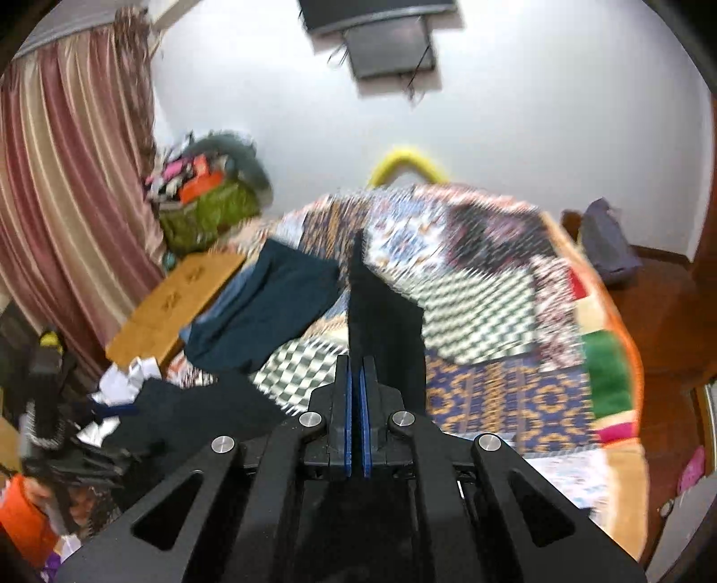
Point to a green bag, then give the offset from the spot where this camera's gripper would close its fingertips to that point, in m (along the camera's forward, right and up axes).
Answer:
(205,215), offset (1.254, -0.838, 0.512)

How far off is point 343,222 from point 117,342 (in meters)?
0.818

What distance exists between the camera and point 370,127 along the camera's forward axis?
1240mm

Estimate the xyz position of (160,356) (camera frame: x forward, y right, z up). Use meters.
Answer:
(0.568, -0.483, -0.147)

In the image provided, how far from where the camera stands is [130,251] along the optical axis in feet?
4.273

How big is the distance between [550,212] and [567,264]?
1.149m

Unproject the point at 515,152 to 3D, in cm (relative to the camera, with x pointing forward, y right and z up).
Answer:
(106.8, 82.0, 73.4)

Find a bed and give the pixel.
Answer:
(605, 313)

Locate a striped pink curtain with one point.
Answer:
(67, 180)

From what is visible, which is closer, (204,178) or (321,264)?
(321,264)

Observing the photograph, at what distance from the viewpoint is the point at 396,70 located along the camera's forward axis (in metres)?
0.931

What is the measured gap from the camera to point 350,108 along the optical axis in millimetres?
1191

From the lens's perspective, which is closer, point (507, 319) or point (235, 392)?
point (235, 392)

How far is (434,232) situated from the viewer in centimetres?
61.6

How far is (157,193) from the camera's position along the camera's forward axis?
1.342 meters

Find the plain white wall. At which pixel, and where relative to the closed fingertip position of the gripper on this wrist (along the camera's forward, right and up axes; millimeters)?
[538, 111], offset (738, 895, 932)

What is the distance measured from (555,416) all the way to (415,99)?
4.534ft

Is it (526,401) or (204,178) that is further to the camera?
(204,178)

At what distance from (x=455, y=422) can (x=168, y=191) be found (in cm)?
176.3

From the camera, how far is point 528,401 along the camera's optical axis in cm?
27.7

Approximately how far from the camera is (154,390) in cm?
39.1

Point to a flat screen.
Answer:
(385, 40)

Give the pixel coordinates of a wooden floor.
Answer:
[663,323]
